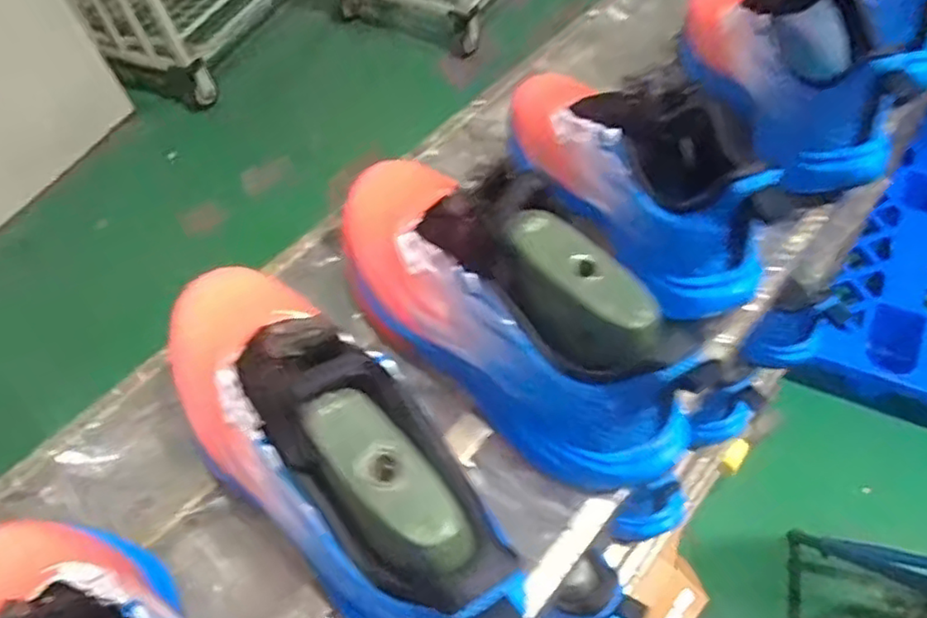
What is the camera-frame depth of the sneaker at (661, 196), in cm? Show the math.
Edge pixels: (530, 76), (751, 296)
Actual size parallel to the image plane ≈ 20.4 cm
Size in the image = √((751 − 530)² + (296 − 76)²) = 312 px
Focal length ≈ 660 px
Depth = focal length × actual size ÷ size in the image = 660 × 20.4 ÷ 312 = 43.2 cm
